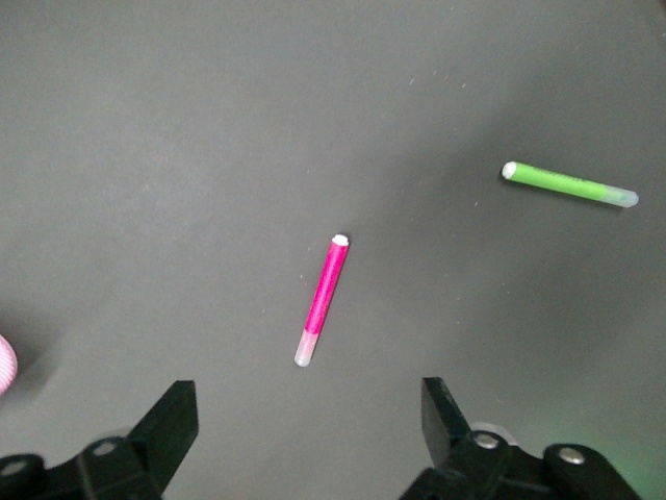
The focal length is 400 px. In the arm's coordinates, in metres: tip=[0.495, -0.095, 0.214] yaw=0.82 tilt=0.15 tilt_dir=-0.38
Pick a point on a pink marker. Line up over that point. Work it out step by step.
Pink marker: at (338, 247)
Going straight down, the gripper lands at: (312, 269)
Error right in the image: about 0.025 m
Error up in the image: about 0.023 m
Image right, in the arm's axes = (cos(yaw), sin(yaw)) = (cos(0.82), sin(0.82)) = (0.682, 0.731)
Image up, in the arm's axes = (-sin(yaw), cos(yaw)) = (-0.731, 0.682)
Move = error right * image right + error up * image up = 0.025 * (0.682, 0.731) + 0.023 * (-0.731, 0.682) = (0.000, 0.034) m
New position = tip + move = (0.495, -0.095) + (0.000, 0.034) = (0.495, -0.061) m
Distance to move = sqrt(0.000^2 + 0.034^2) = 0.034 m
Lined up before moving (within 0.02 m)? 0.034 >= 0.02, so no
